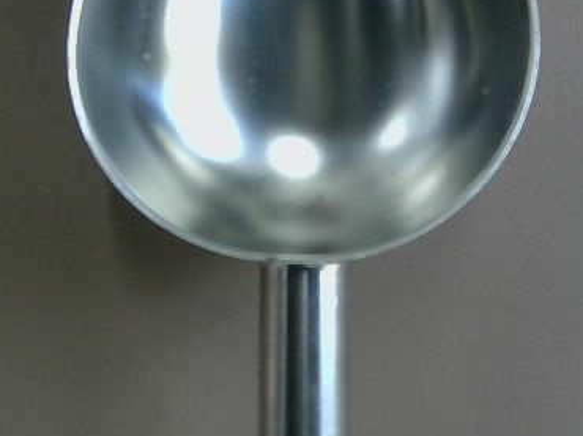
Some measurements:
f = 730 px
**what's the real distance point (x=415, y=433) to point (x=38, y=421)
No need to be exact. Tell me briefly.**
distance from point (x=415, y=433) to point (x=38, y=421) is roughly 4 inches

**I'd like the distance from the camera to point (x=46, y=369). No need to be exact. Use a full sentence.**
The estimated depth of point (x=46, y=369) from the camera is 8 inches.

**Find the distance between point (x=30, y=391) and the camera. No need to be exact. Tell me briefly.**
Along the camera's viewing axis, point (x=30, y=391) is 8 inches out.

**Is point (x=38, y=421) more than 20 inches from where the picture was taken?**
Nope.

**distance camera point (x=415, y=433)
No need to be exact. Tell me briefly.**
The camera depth at point (x=415, y=433) is 8 inches.

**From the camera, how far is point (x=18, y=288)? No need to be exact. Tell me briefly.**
The range from the camera to point (x=18, y=288) is 8 inches.

